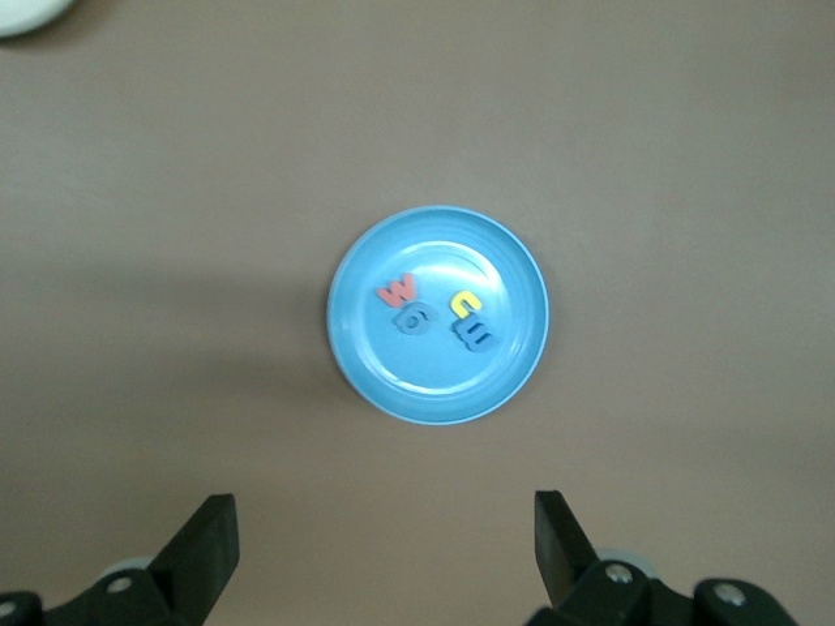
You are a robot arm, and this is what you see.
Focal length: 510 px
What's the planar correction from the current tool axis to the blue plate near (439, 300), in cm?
Right by 3.1 centimetres and up by 3.7 centimetres.
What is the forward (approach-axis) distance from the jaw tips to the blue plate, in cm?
31.3 centimetres.
